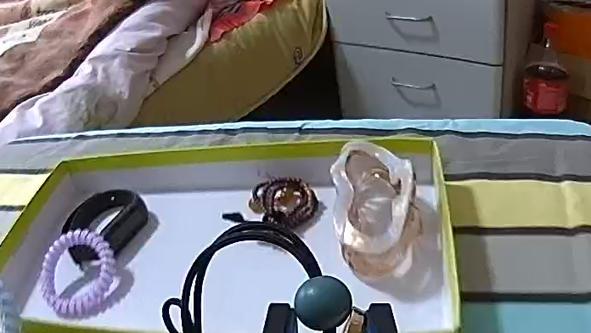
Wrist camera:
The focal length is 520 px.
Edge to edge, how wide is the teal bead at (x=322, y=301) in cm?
The true width of the teal bead at (x=322, y=301) is 1.3 centimeters.
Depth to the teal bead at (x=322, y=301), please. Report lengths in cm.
The distance between the lens and the teal bead at (x=322, y=301) is 11.4 centimeters.
